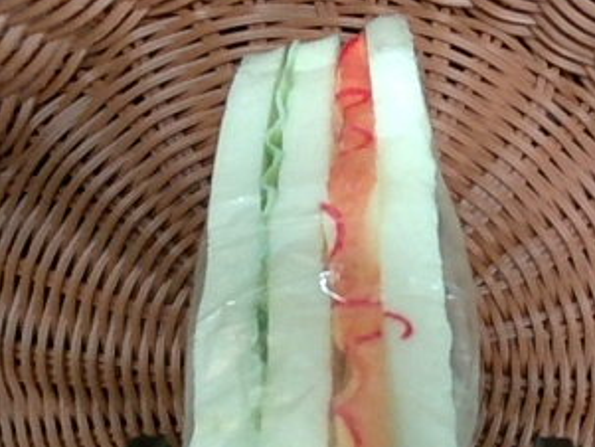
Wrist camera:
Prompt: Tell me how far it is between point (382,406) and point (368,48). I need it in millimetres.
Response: 88

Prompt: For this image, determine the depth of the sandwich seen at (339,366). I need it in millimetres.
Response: 138

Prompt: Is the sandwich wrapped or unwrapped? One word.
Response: Wrapped

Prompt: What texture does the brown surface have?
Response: It has a woven, wicker-like texture.

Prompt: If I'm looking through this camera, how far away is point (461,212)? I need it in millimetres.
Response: 216

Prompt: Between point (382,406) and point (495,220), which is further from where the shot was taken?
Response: point (495,220)

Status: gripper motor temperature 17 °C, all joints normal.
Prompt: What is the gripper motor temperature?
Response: The gripper motor temperature is 17 °C.

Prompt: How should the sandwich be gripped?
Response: Gently, without squashing it.

